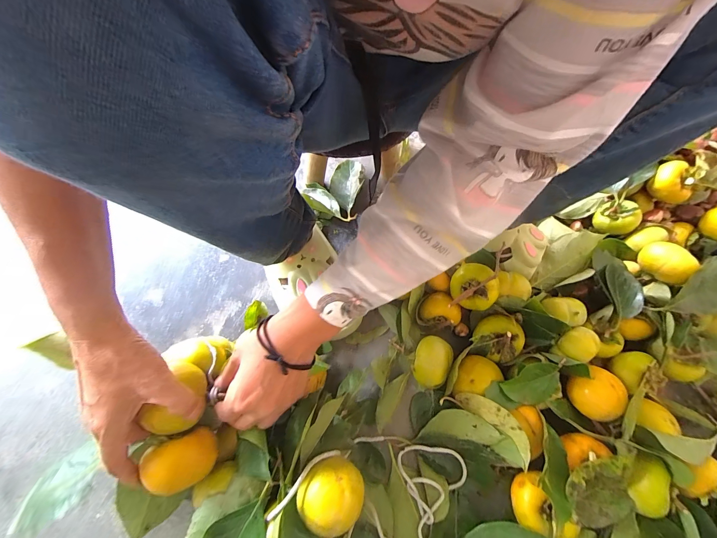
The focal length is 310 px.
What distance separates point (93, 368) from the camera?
250mm

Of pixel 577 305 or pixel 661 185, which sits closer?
pixel 577 305

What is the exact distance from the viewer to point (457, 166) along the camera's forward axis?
233mm

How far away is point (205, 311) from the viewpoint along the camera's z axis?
0.497 meters

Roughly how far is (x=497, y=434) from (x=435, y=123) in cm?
36.7

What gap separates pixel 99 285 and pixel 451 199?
0.964 ft

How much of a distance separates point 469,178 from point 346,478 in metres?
0.293

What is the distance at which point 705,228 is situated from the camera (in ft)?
1.682

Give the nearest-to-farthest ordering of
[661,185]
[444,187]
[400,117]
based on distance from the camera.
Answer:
[444,187] → [400,117] → [661,185]

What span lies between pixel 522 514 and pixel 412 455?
0.460 feet

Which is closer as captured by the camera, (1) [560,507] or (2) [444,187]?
(2) [444,187]

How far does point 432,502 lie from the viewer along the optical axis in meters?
0.383

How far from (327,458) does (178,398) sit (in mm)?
153

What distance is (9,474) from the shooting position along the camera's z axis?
1.304 feet

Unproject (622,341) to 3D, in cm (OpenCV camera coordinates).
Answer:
(39.5, 10.9, 45.6)

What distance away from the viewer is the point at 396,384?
43.7 centimetres

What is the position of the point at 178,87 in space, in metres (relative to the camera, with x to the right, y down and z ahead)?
(-0.053, -0.054, 0.090)

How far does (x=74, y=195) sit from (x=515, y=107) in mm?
332

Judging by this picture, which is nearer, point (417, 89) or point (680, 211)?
point (417, 89)

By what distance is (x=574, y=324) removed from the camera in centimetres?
43.9

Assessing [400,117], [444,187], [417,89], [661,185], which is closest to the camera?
[444,187]

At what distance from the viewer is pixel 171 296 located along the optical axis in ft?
1.667

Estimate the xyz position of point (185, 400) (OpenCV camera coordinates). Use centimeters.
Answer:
(-15.4, 11.7, 27.2)
